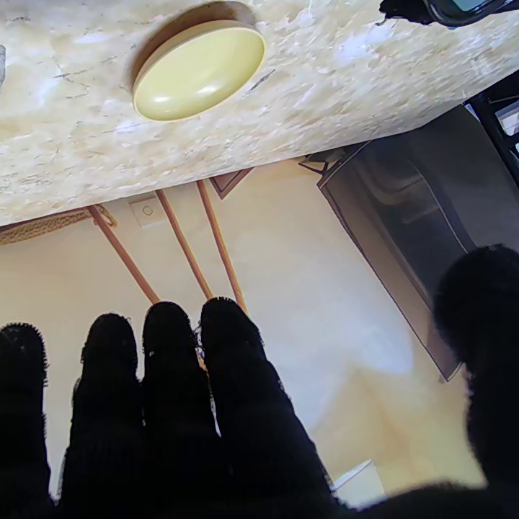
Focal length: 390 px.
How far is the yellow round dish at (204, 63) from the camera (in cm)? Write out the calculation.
True span ≈ 9.7 cm
Opposite edges: (133, 101), (262, 36)
Span in pixels = √((262 - 133)² + (101 - 36)²) = 144 px
Distance from the camera = focal length × true span / span in pixels = 390 × 9.7 / 144 = 26.3 cm
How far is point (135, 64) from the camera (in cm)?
26.2
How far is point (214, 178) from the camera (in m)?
0.613
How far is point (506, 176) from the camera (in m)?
0.809
